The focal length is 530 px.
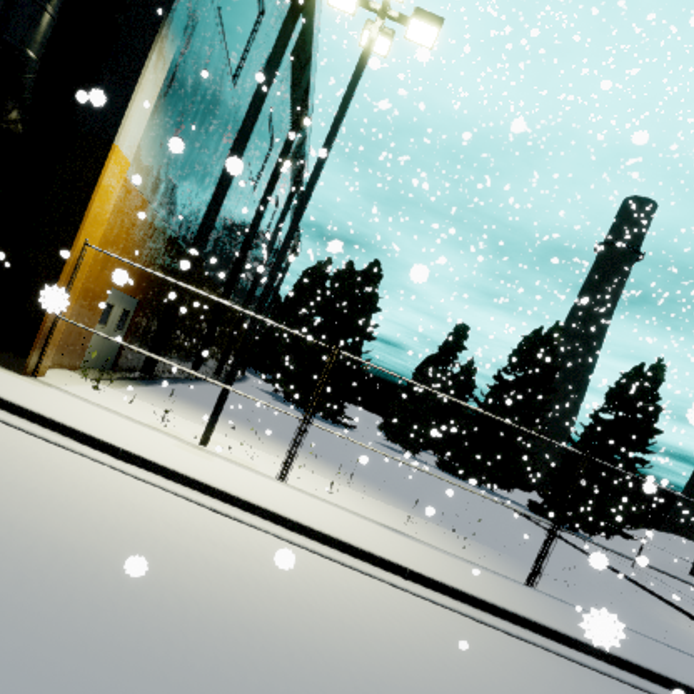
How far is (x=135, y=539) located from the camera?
219 inches

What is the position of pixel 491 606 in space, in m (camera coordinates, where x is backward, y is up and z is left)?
(-8.54, -4.23, -2.29)

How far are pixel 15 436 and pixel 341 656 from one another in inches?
218

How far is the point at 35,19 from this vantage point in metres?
9.19

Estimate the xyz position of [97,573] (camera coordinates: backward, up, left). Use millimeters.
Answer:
(-4498, -2086, 2298)

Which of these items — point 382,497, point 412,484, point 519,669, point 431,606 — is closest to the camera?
point 519,669

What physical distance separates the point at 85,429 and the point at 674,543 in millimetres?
93162

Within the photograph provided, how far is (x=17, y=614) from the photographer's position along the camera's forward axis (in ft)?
11.3

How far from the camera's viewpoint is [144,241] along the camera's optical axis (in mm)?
15370

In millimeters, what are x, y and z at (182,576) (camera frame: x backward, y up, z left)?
(-5180, -2398, 1716)

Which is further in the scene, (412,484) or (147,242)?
(412,484)

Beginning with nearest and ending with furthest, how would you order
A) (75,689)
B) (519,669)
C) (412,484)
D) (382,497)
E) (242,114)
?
(75,689), (519,669), (382,497), (242,114), (412,484)

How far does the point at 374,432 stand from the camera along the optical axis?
65.3 meters

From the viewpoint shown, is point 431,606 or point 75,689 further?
point 431,606

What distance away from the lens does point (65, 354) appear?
12.8m

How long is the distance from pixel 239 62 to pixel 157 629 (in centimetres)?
1849

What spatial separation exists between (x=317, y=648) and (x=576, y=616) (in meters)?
7.42

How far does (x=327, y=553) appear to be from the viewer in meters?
7.96

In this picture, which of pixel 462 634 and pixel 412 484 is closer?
pixel 462 634

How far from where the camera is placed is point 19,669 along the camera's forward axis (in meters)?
2.94

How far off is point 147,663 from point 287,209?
39669mm

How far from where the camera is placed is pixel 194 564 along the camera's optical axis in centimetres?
559

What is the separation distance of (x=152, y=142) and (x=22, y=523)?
1118 cm
